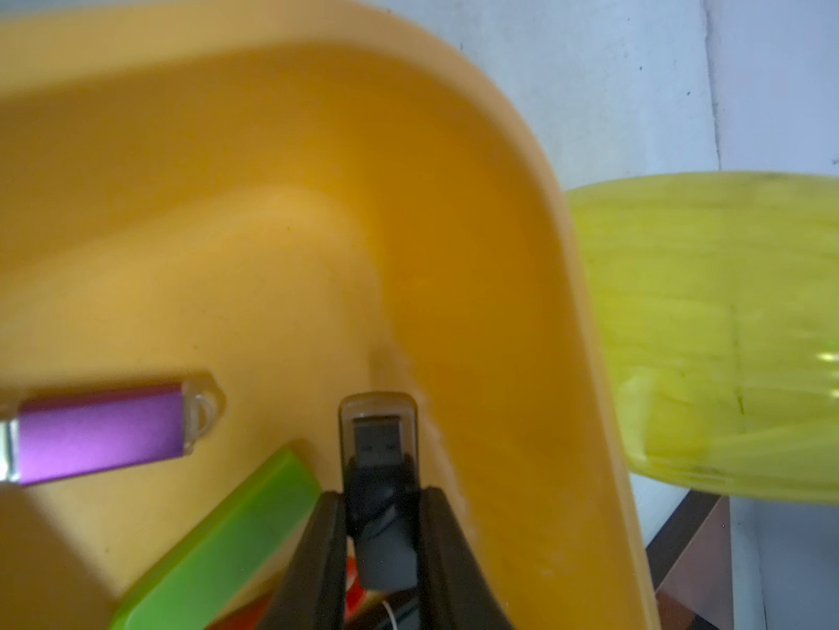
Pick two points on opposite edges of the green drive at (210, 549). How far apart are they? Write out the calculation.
Real size ~ 2.1 cm
Endpoints: (192, 529), (244, 585)
Size in pixels = sqrt((244 - 192)**2 + (585 - 529)**2) = 76 px
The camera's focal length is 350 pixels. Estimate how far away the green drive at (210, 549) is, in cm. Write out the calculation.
Distance from the camera = focal length * real size / size in pixels = 350 * 2.1 / 76 = 9.7 cm
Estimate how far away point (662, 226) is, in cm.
8.8
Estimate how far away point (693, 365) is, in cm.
8.4
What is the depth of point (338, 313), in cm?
11.7
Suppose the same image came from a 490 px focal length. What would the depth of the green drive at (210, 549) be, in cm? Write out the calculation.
Distance from the camera = focal length * real size / size in pixels = 490 * 2.1 / 76 = 13.5 cm
